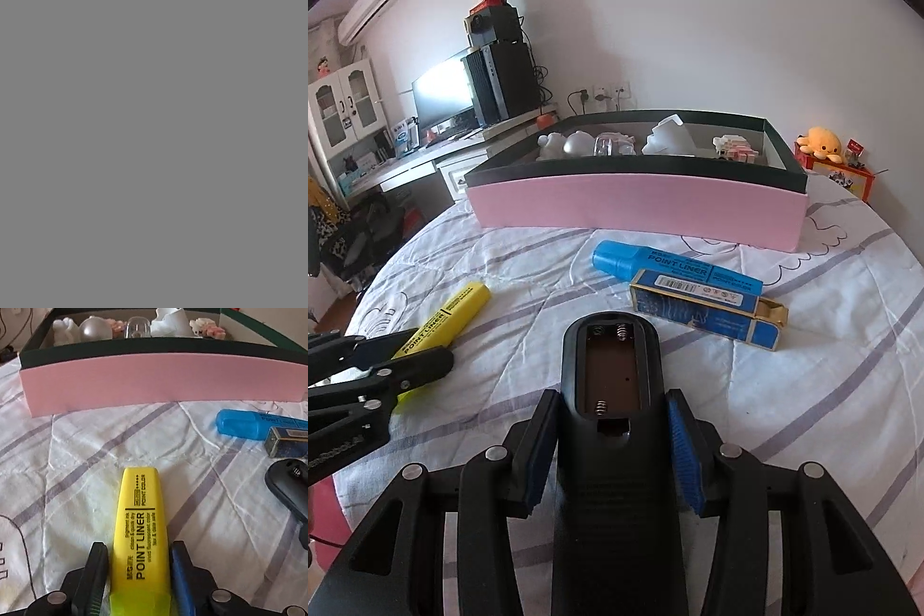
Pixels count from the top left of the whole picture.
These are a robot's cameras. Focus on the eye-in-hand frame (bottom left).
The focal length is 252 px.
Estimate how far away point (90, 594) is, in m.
0.080
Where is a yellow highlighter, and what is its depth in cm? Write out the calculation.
Position in the image: (140, 544)
Edges: (111, 565), (168, 565)
Apparent span = 168 - 111 = 57 px
Real span ≈ 2.4 cm
Distance from the camera = focal length * real span / apparent span = 252 * 2.4 / 57 = 10.6 cm
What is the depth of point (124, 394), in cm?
19.7
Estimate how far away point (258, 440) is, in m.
0.178
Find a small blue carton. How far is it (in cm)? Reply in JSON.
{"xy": [305, 443], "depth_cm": 15.6}
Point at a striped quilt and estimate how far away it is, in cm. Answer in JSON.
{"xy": [19, 470], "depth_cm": 15.4}
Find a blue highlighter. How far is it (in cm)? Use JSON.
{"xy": [248, 423], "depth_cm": 17.2}
